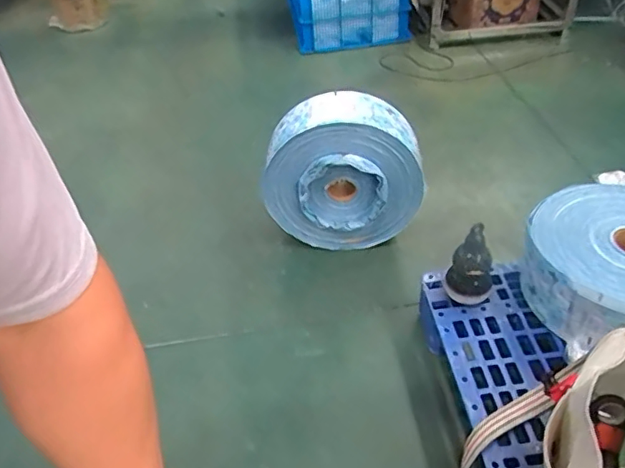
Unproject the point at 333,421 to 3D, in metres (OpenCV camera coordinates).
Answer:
(0.049, 0.431, 1.278)

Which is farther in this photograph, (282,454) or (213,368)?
(213,368)

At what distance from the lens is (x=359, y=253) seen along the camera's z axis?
1657 mm

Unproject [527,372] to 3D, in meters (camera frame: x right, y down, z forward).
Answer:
(0.464, 0.299, 1.205)

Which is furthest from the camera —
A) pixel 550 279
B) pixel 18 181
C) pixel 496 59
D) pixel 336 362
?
pixel 496 59

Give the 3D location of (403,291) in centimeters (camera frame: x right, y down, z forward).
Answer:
(25.4, 16.1, 154.8)

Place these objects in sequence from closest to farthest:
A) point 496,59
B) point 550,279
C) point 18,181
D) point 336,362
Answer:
point 18,181, point 550,279, point 336,362, point 496,59

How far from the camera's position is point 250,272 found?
1.69 metres

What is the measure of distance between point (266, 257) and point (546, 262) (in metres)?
0.83

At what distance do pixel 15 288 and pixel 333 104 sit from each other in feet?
4.17

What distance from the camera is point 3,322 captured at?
34.3cm

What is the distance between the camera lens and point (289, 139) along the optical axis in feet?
4.91

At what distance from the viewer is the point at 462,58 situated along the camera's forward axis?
2.58 metres

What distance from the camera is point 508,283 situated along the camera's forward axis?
1366mm

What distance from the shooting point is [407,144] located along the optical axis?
4.929ft

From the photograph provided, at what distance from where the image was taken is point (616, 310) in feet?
3.65

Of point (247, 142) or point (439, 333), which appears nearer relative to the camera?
point (439, 333)

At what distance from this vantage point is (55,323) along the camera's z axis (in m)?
0.37

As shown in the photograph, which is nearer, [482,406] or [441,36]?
[482,406]

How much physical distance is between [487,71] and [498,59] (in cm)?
24.7

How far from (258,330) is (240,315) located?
0.09 m

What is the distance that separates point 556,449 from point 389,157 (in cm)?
78.9

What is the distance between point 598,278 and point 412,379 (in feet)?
1.60
